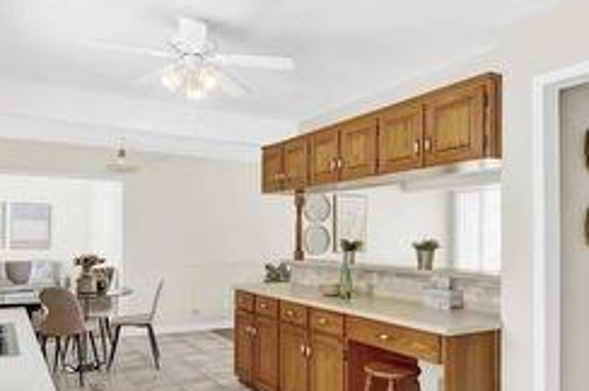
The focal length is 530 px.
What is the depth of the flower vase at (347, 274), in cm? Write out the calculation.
Opposite edges: (346, 250), (346, 299)
Actual size ~ 34.4 cm
Apparent size = 299 - 250 = 49 px
Depth = focal length * actual size / apparent size = 530 * 34.4 / 49 = 372.1 cm
